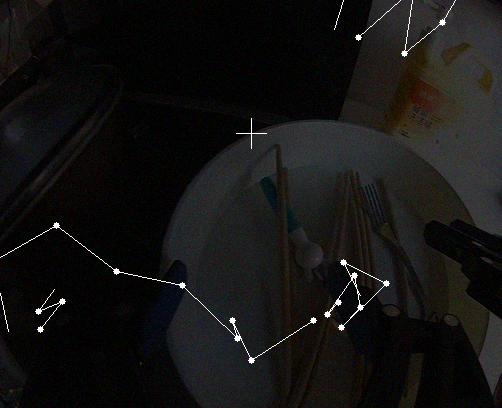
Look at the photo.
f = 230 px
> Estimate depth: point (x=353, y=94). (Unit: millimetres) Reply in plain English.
In this image, the depth of point (x=353, y=94) is roughly 320 millimeters.
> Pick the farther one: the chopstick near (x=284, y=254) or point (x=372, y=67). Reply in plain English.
Comparing how far the chopstick near (x=284, y=254) and point (x=372, y=67) are from the camera, the farther is point (x=372, y=67).
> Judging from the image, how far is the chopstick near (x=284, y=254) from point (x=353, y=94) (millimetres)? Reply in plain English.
A string stretched from the chopstick near (x=284, y=254) to point (x=353, y=94) would measure 305 millimeters.
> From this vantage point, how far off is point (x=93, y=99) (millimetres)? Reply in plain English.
From the lens, point (x=93, y=99) is about 92 millimeters away.
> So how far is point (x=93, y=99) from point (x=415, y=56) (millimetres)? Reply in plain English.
The distance separating point (x=93, y=99) and point (x=415, y=56) is roughly 315 millimeters.
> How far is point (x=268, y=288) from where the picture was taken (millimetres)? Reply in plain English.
From the lens, point (x=268, y=288) is about 172 millimeters away.
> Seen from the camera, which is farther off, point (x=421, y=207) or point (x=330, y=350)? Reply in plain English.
As for point (x=421, y=207) and point (x=330, y=350), the farther away is point (x=421, y=207).
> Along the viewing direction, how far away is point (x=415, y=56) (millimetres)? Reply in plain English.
The depth at point (x=415, y=56) is 175 millimeters.
